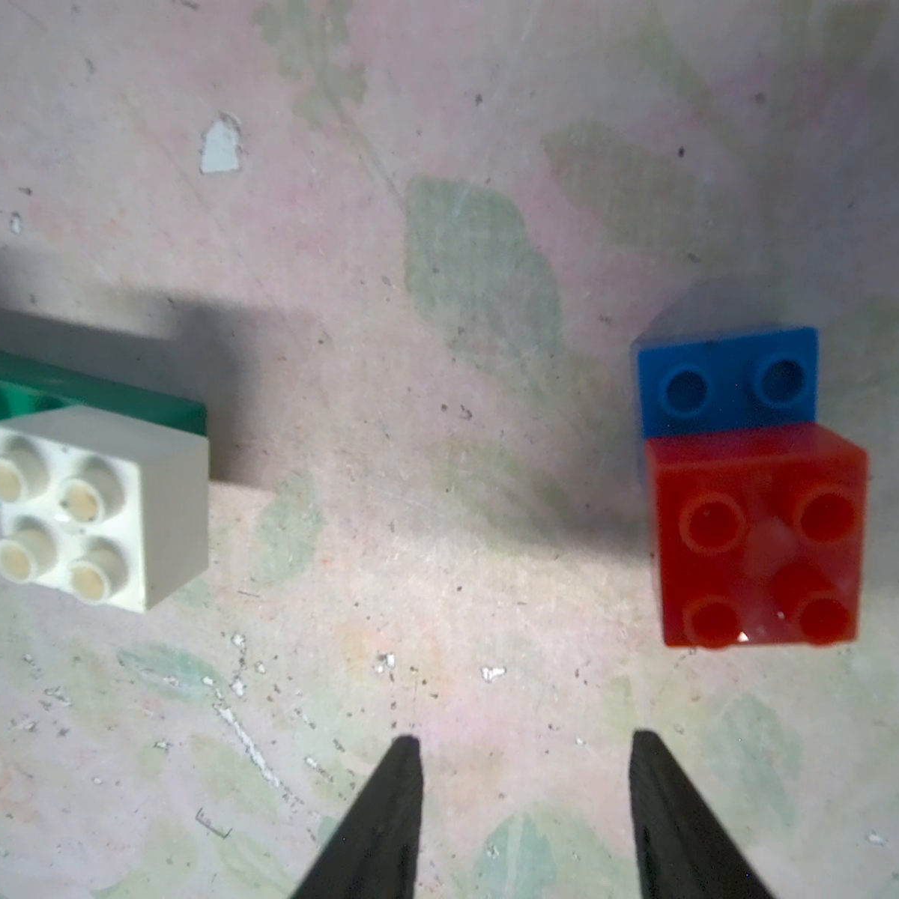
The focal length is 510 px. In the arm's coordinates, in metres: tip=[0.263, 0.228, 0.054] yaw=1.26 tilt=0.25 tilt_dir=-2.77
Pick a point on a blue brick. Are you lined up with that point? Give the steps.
Blue brick: at (726, 380)
Spot straight below the gripper: (538, 618)
Error right in the image ≈ 0.035 m
Error up in the image ≈ 0.063 m
Image right, in the arm's axes = (cos(yaw), sin(yaw)) = (cos(1.26), sin(1.26)) = (0.306, 0.952)
Image up, in the arm's axes = (-sin(yaw), cos(yaw)) = (-0.952, 0.306)
Move = error right × image right + error up × image up = 0.035 × (0.306, 0.952) + 0.063 × (-0.952, 0.306) = (-0.049, 0.053) m
New position = tip + move = (0.263, 0.228) + (-0.049, 0.053) = (0.214, 0.281) m
Length of the move = √((-0.049)² + 0.053²) = 0.072 m
Lined up (within 0.02 m)? 0.072 ≥ 0.02, so no
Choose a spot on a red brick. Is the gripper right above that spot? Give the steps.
Red brick: at (760, 537)
Spot straight below the gripper: (538, 618)
Error right in the image ≈ 0.039 m
Error up in the image ≈ 0.042 m
Image right, in the arm's axes = (cos(yaw), sin(yaw)) = (cos(1.26), sin(1.26)) = (0.306, 0.952)
Image up, in the arm's axes = (-sin(yaw), cos(yaw)) = (-0.952, 0.306)
Move = error right × image right + error up × image up = 0.039 × (0.306, 0.952) + 0.042 × (-0.952, 0.306) = (-0.028, 0.050) m
New position = tip + move = (0.263, 0.228) + (-0.028, 0.050) = (0.235, 0.278) m
Length of the move = √((-0.028)² + 0.050²) = 0.057 m
Lined up (within 0.02 m)? 0.057 ≥ 0.02, so no
